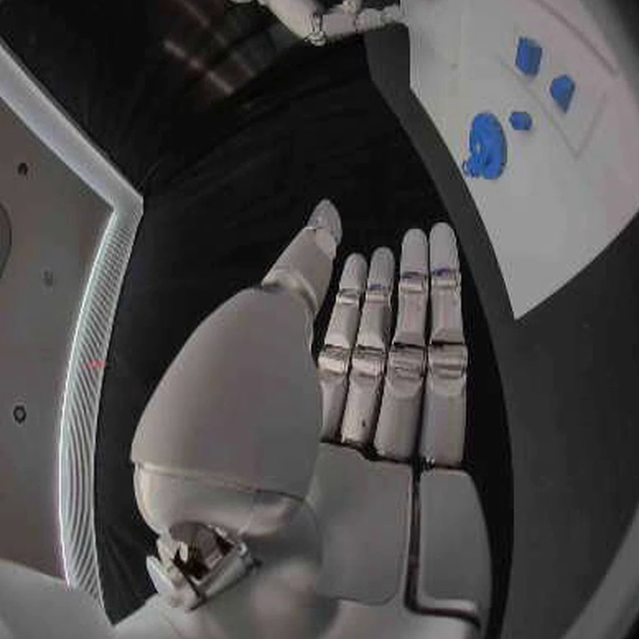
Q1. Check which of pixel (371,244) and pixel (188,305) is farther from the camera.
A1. pixel (188,305)

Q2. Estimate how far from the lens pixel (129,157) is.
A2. around 1052 millimeters

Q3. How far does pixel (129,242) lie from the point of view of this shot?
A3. around 1227 millimeters

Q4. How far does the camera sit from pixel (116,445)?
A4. around 920 millimeters

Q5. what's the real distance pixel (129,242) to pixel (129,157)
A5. around 516 millimeters

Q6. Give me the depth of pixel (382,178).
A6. around 688 millimeters

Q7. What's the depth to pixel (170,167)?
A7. around 1178 millimeters

